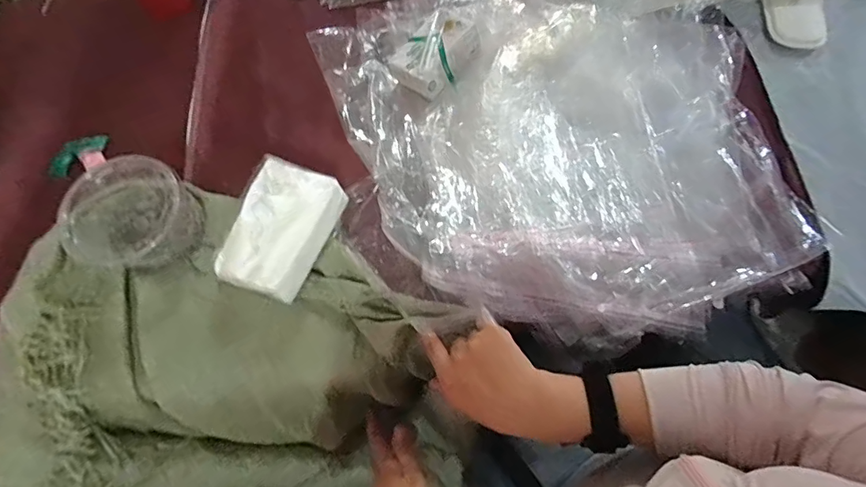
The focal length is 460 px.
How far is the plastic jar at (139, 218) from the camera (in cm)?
49.2
